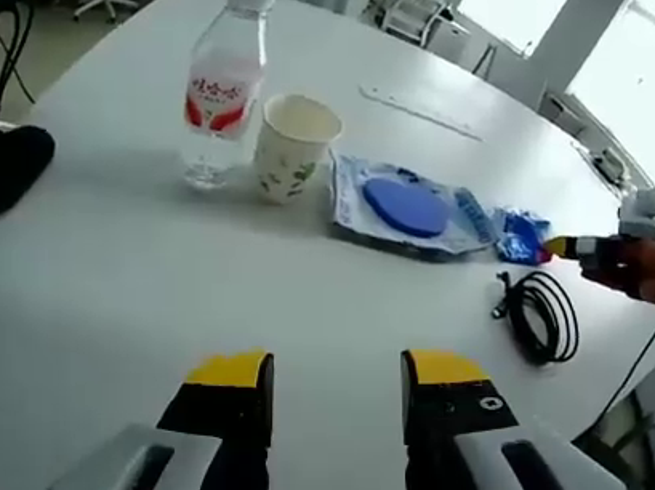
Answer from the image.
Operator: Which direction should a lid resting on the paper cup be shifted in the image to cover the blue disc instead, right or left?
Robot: Right
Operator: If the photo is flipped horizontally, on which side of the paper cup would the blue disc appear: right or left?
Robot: Left
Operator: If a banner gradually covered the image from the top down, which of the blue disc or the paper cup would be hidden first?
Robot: The paper cup
